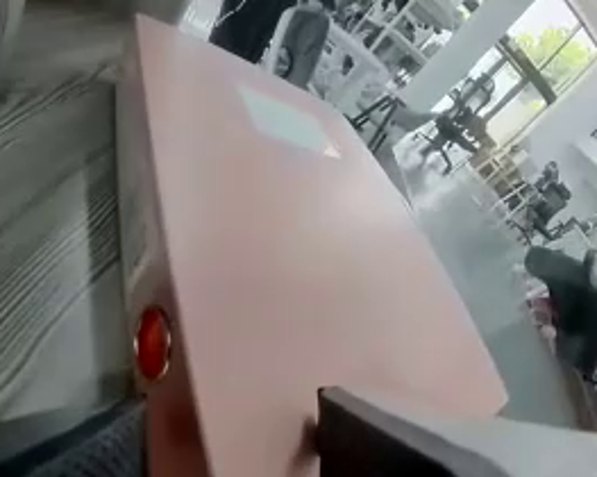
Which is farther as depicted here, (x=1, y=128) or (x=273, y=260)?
(x=1, y=128)

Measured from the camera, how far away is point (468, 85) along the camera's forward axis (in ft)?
12.784

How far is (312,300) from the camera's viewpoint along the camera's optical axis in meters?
0.125

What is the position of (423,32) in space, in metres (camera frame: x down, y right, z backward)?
(-2.026, 1.319, -3.128)

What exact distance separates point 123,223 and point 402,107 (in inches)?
122.56

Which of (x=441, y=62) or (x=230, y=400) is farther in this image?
(x=441, y=62)

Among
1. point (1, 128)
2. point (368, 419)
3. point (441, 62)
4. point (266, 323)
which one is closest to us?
point (368, 419)

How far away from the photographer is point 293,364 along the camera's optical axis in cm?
11.0

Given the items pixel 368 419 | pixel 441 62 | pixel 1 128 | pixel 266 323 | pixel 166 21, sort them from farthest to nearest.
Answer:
pixel 441 62 → pixel 166 21 → pixel 1 128 → pixel 266 323 → pixel 368 419

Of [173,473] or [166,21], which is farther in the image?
[166,21]

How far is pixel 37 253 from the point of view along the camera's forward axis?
0.422ft

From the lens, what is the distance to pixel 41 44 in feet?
0.689

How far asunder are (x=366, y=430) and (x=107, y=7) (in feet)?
1.529

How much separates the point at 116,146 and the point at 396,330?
0.195m

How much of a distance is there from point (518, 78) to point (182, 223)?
16.742ft

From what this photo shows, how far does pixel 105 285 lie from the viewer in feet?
0.476

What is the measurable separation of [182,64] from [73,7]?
264 millimetres

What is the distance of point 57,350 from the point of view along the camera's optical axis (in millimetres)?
114

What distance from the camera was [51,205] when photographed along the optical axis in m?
0.146

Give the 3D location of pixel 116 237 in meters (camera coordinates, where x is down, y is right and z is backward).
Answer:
(0.000, -0.095, -0.164)

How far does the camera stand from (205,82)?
162mm

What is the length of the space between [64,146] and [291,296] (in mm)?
166

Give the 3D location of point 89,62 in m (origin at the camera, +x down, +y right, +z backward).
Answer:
(-0.153, -0.174, -0.237)
